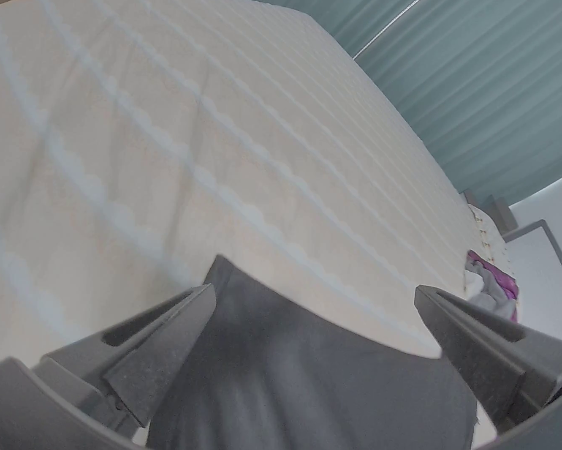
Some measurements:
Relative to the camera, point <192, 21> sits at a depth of 27 cm.
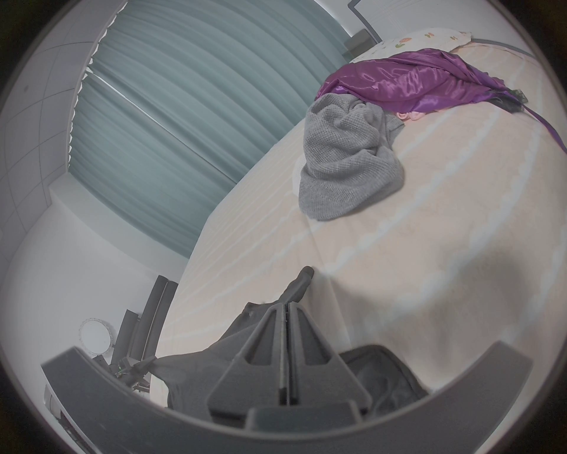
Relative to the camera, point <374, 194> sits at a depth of 16 cm.
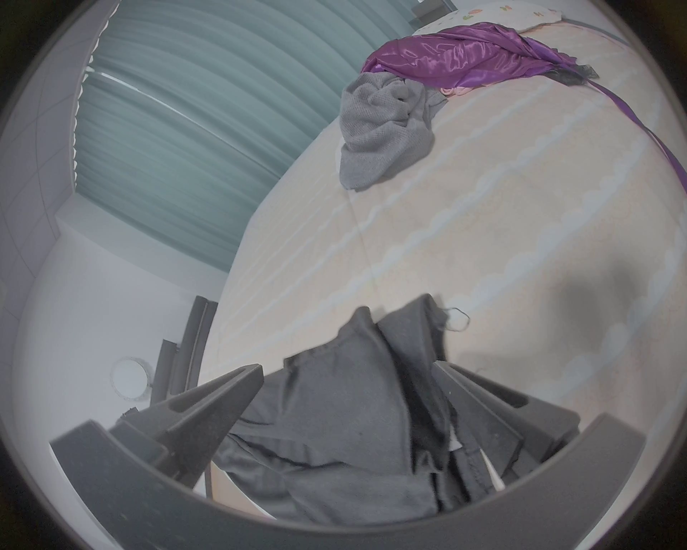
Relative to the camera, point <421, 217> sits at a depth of 17 cm.
